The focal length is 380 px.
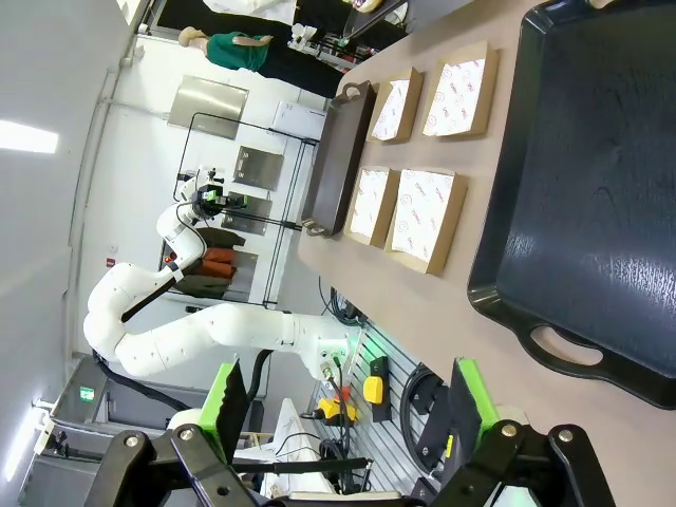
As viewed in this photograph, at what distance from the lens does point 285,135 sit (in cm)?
400.3

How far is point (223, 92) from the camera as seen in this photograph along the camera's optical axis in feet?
11.928

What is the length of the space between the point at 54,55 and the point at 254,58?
1.465m

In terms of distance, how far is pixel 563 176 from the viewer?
1.120 ft

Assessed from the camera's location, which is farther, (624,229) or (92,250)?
(92,250)

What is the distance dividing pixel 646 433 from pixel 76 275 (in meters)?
4.359

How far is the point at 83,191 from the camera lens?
315.0cm

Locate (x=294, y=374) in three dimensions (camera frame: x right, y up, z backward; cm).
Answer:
(-41.5, -104.3, -345.1)

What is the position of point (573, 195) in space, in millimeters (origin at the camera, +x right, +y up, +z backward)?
(233, 66, -329)

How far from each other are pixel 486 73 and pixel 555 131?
16.0cm

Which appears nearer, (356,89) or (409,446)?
(409,446)

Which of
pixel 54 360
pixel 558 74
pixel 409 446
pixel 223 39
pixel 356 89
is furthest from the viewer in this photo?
pixel 54 360

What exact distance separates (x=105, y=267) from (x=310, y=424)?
3.520 m

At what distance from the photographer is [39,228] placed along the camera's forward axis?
240.0 centimetres

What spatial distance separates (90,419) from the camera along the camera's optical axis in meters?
3.176

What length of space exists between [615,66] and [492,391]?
0.378m

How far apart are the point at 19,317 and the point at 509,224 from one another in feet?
10.733

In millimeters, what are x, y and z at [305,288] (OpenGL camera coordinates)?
(-311, -251, -3600)

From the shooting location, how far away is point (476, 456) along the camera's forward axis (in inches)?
3.33

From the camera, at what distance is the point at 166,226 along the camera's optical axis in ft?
3.434

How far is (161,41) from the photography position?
10.670 feet

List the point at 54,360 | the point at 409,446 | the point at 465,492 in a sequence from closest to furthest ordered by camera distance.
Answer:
the point at 465,492
the point at 409,446
the point at 54,360
